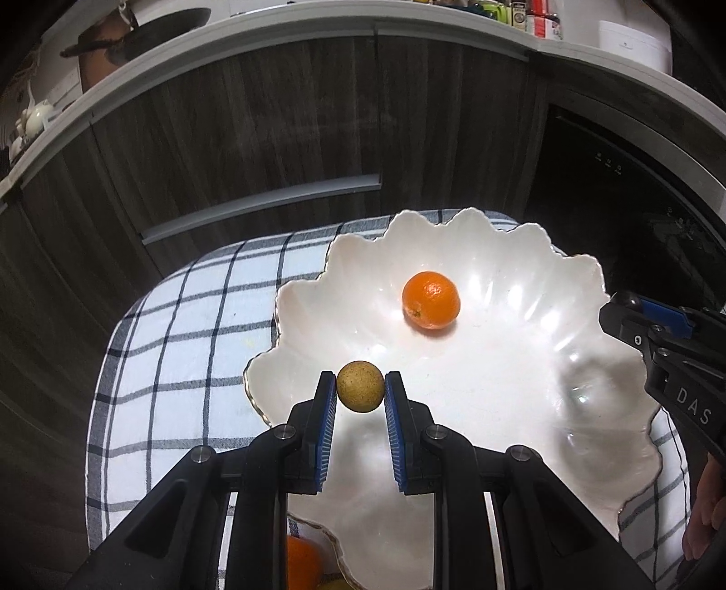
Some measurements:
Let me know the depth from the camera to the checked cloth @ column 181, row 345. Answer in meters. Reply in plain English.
The distance from the camera to the checked cloth @ column 181, row 345 is 0.230 metres.
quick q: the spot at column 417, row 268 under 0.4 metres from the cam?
yes
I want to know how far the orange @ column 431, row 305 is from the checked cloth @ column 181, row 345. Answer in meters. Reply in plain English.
The estimated distance from the checked cloth @ column 181, row 345 to the orange @ column 431, row 305 is 0.230 metres.
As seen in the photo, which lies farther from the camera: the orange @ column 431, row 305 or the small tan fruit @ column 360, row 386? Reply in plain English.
Depth comparison of the orange @ column 431, row 305 and the small tan fruit @ column 360, row 386: the farther is the orange.
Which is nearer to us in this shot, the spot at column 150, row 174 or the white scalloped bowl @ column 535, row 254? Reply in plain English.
Of the spot at column 150, row 174 and the white scalloped bowl @ column 535, row 254, the lower depth value goes to the white scalloped bowl @ column 535, row 254.
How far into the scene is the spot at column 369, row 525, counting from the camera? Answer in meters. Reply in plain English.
The camera is separated from the spot at column 369, row 525 by 0.119 metres.
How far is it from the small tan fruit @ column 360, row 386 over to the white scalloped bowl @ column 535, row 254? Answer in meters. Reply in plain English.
The direct distance between the small tan fruit @ column 360, row 386 and the white scalloped bowl @ column 535, row 254 works out to 0.205 metres.
